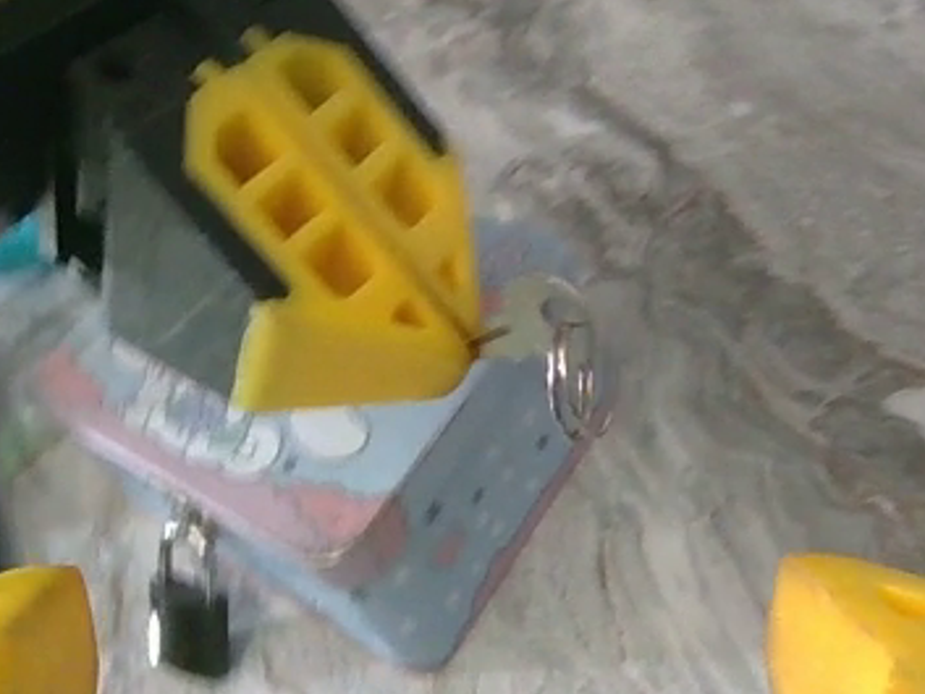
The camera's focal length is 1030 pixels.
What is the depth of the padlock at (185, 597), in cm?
34.8
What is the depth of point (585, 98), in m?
0.511
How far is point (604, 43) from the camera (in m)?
0.542
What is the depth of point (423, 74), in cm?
58.8
